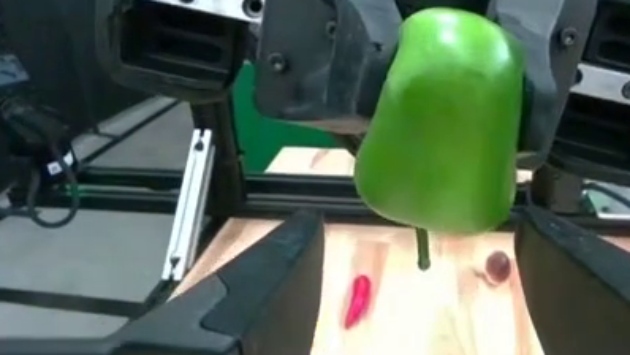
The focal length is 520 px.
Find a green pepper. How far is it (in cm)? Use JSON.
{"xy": [437, 152], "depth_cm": 8.7}
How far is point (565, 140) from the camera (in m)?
0.173
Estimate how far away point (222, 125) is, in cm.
54.2
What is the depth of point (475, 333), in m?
0.410
